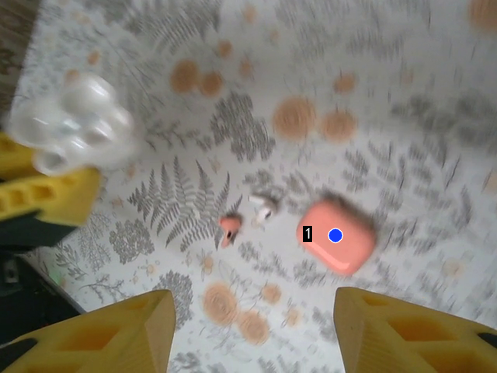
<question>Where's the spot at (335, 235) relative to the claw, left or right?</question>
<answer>right</answer>
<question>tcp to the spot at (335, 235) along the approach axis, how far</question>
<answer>12.9 cm</answer>
